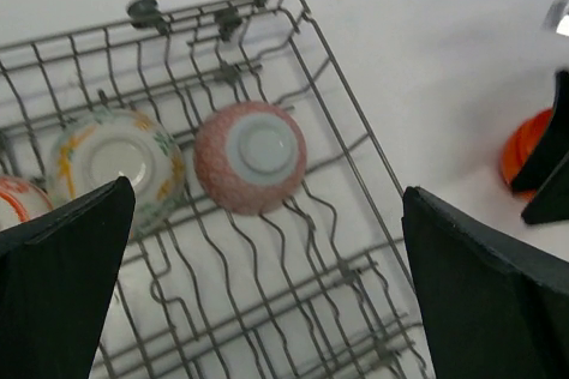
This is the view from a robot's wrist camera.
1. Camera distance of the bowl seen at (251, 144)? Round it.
43 centimetres
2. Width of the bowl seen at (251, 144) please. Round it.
10 centimetres
